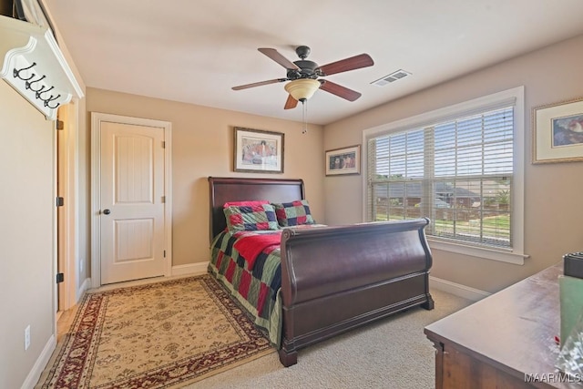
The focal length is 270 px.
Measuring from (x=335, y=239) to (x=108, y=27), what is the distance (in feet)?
8.16

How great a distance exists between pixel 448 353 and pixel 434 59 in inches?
108

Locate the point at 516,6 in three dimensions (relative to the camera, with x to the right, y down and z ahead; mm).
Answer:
(1583, -1318, 1873)

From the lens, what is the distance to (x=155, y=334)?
2.24 m

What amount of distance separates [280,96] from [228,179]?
1.44 metres

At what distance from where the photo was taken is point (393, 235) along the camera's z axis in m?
2.52

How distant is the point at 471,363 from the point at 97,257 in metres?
3.93

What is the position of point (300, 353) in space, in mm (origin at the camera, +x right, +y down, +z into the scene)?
(65, 1190, 2002)

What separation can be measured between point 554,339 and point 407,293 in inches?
77.2

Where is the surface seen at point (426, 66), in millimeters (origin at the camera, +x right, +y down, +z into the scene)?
(1395, -1324, 2750)

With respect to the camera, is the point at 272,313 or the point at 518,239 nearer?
the point at 272,313

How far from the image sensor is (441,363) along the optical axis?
2.62 ft

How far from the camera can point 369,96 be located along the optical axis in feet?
11.9

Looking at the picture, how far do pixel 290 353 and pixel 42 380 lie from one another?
5.22ft

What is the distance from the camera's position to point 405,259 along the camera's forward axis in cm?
253

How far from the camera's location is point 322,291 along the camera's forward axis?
2.02 m

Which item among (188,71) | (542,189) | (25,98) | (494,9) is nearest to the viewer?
(25,98)

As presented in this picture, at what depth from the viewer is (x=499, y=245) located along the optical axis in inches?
108

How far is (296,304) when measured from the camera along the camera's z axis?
192 centimetres

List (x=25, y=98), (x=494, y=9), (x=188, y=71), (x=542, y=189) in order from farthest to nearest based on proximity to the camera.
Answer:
(x=188, y=71) > (x=542, y=189) > (x=494, y=9) > (x=25, y=98)

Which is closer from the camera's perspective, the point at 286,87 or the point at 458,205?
the point at 286,87

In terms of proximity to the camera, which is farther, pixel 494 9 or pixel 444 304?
pixel 444 304

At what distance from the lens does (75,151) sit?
9.27ft
